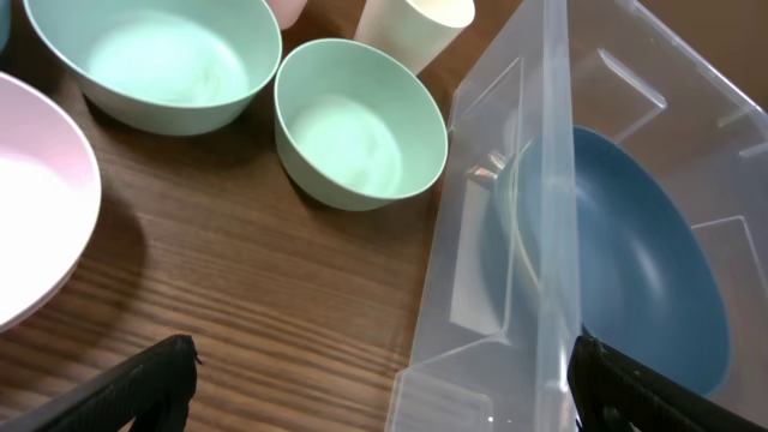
Seen from the wrist camera, the blue bowl at <652, 300> is offset from the fingertips by 9 in to the right.
The forward offset of the blue bowl at <652, 300> from the gripper's fingertips along the tool axis is 7 in.
In the gripper's forward direction, the gap from the tips to the container at <585, 65> measures 12 in.
With respect to the gripper tips, the lateral displacement of the container at <585, 65> is 7 in to the right.
Going by the hand-eye camera, the hand must shift toward the container at <585, 65> up.
